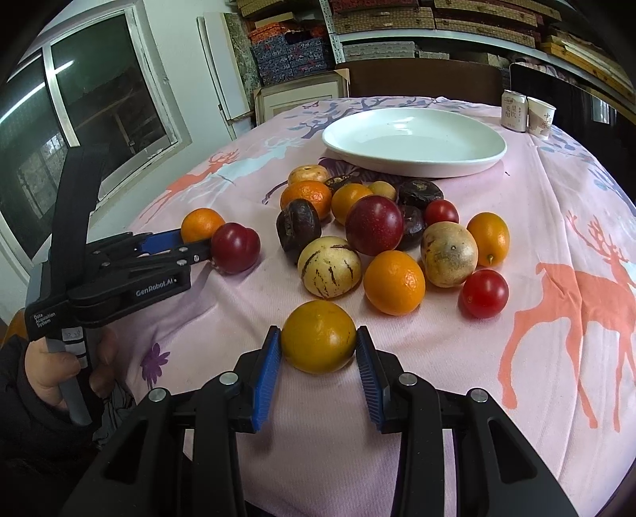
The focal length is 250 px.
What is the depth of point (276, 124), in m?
0.532
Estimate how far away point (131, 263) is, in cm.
12.2
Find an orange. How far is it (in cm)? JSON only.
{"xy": [394, 282], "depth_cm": 12.6}
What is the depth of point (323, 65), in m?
1.087
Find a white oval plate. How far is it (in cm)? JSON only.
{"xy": [425, 142], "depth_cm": 29.6}
